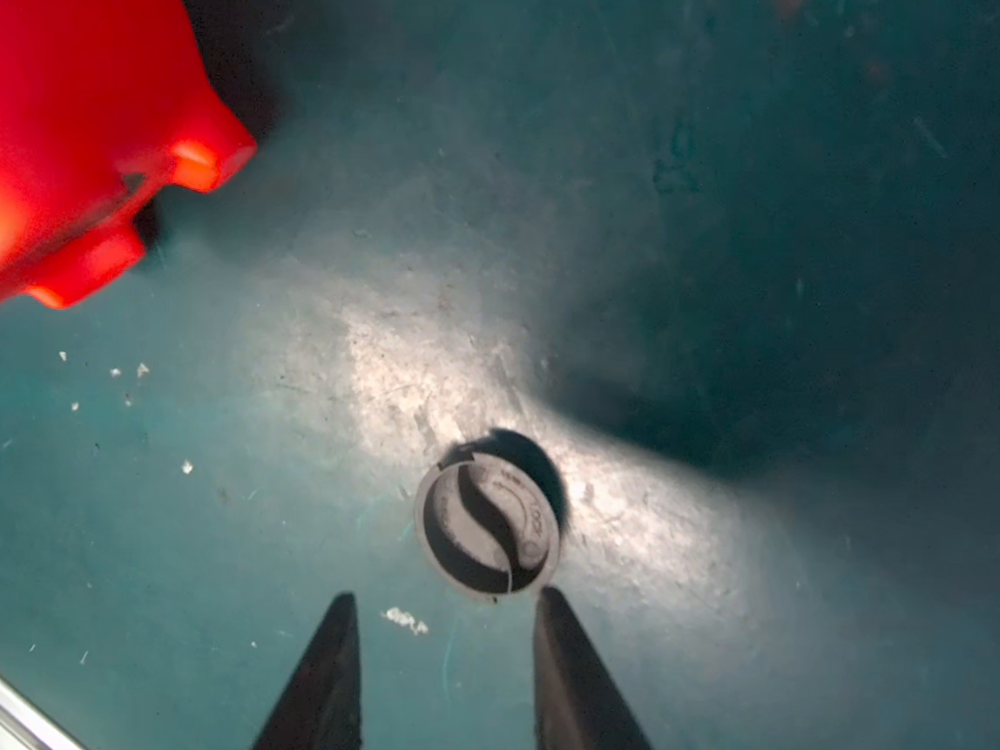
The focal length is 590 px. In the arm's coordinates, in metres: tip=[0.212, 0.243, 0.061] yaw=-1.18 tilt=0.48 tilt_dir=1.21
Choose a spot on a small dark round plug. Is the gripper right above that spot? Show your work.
Small dark round plug: pixel (487, 526)
Going straight down, the gripper lands at: (510, 494)
Gap right in the image ≈ -0.006 m
Gap up in the image ≈ -0.008 m
Image right, in the arm's axes = (cos(yaw), sin(yaw)) = (cos(-1.18), sin(-1.18)) = (0.381, -0.925)
Image up, in the arm's axes = (-sin(yaw), cos(yaw)) = (0.925, 0.381)
Move = gap right * image right + gap up * image up = -0.006 * (0.381, -0.925) + (-0.008) * (0.925, 0.381) = (-0.010, 0.003) m
Goal = tip + move = (0.212, 0.243) + (-0.010, 0.003) = (0.202, 0.246) m
Length of the move = sqrt((-0.010)^2 + 0.003^2) = 0.010 m
Lined up (within 0.02 m)? 0.010 < 0.02, so yes
